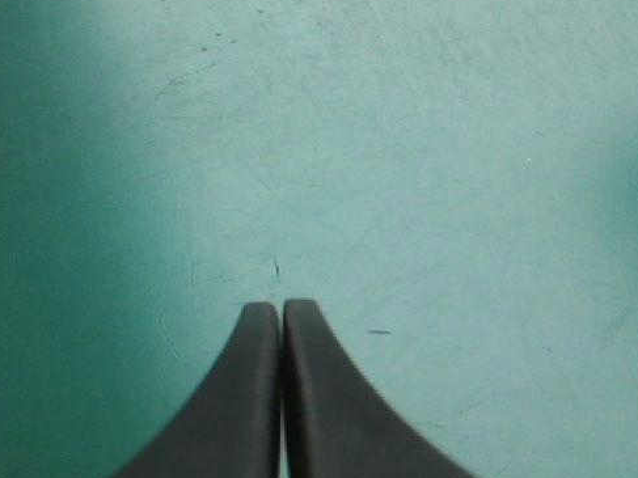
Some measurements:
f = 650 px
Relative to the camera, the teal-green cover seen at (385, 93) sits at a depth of 33.0 centimeters.
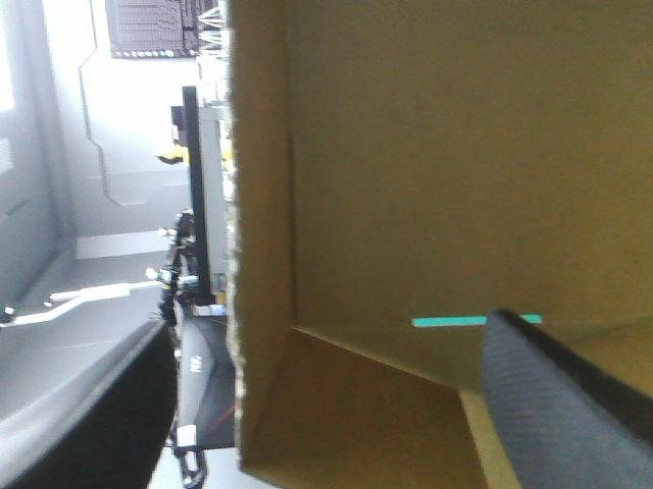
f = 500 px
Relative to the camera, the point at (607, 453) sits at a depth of 7.1 centimeters.
